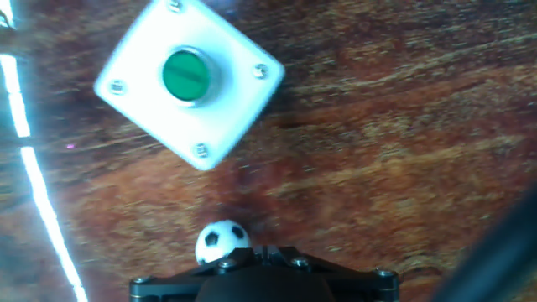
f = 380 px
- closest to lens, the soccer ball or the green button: green button
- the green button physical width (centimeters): 2.4
